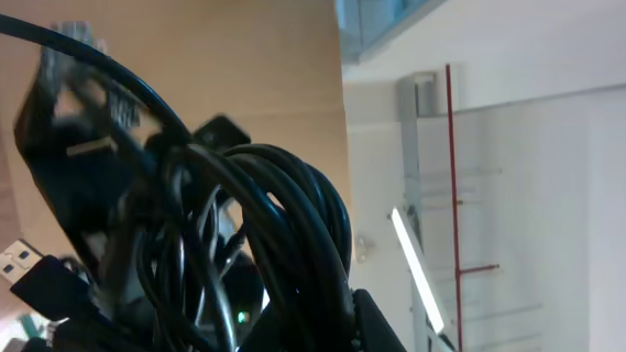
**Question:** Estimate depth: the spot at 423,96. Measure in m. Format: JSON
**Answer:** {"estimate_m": 3.26}

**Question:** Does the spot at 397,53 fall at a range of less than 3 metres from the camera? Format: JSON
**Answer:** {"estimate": true}

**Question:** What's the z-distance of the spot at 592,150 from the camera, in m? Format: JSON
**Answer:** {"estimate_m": 2.01}

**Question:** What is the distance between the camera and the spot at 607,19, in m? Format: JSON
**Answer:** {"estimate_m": 1.65}

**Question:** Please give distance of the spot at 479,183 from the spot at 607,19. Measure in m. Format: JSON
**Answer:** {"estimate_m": 1.86}

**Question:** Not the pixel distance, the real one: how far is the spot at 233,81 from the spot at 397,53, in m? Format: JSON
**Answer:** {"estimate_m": 1.83}

